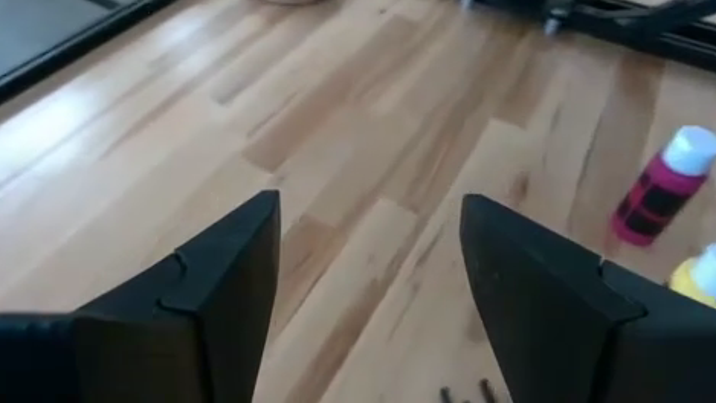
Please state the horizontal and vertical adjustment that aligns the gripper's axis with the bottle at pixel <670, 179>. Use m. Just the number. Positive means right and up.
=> (0.219, -0.084)
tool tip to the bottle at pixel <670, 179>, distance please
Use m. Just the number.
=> 0.309
